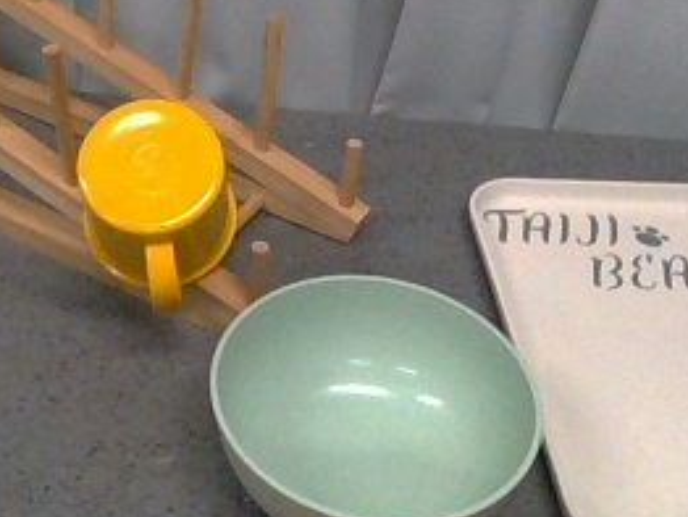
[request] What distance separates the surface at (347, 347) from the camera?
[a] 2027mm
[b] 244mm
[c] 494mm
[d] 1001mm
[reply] [c]
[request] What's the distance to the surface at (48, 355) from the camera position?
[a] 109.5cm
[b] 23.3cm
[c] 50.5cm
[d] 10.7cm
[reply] [c]
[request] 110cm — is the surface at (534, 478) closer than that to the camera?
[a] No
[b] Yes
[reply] [b]
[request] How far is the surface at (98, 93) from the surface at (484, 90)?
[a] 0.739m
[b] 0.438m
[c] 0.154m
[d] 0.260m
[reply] [d]
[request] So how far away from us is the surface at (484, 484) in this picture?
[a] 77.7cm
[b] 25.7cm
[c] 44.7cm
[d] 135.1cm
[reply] [c]
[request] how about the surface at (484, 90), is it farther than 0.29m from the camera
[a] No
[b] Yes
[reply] [b]
